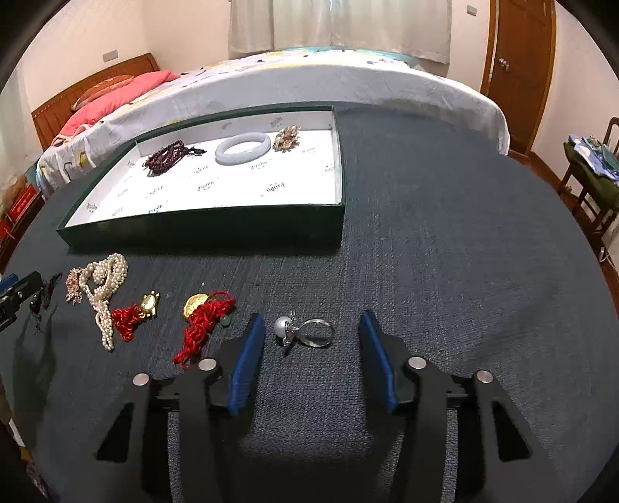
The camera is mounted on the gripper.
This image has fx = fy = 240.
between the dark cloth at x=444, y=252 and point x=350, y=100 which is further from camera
Point x=350, y=100 is deeper.
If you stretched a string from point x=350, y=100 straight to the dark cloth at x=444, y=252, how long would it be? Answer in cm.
Around 42.4 cm, point to point.
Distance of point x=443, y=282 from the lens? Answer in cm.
14.0 cm.
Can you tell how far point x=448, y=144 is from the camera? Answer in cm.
Approximately 29.1 cm.
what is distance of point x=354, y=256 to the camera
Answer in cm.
Around 15.7 cm.
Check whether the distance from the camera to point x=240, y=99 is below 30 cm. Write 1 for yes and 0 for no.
0
